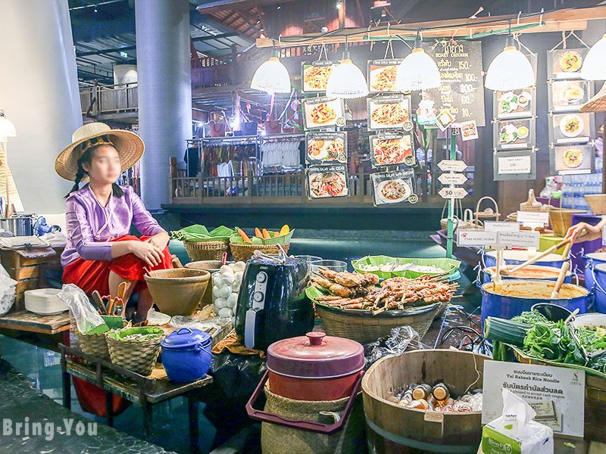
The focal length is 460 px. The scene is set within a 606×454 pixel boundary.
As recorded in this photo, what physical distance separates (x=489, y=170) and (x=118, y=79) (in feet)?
53.7

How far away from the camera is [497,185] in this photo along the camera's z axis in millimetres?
8118

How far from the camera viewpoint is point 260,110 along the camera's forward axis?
65.1ft

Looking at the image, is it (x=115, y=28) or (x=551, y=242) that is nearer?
(x=551, y=242)

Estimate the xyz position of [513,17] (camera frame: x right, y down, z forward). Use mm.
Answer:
(2231, -2222, 4840)

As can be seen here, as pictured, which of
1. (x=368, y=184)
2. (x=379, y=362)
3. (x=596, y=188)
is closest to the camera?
(x=379, y=362)

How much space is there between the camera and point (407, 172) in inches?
207

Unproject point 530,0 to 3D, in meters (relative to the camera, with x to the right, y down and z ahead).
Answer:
(3.74, -3.73, 7.52)

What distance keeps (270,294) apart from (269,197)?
9.64 metres

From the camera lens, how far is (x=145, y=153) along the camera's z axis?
42.6ft

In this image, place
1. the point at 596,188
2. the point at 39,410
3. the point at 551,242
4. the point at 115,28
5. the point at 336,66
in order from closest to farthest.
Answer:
the point at 39,410 < the point at 551,242 < the point at 336,66 < the point at 596,188 < the point at 115,28

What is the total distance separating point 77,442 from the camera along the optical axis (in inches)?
93.9

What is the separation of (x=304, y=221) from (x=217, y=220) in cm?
261

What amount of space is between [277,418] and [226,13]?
470 inches

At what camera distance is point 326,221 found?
1191cm

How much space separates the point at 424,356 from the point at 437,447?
0.52 meters

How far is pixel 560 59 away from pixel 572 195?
2.45 m

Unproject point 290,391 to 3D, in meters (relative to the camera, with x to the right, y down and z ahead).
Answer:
(-0.05, 0.63, 1.77)

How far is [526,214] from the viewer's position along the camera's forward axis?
3887 millimetres

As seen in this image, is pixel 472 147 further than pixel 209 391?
Yes

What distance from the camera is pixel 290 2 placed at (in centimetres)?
1179

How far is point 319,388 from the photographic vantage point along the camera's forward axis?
5.72ft
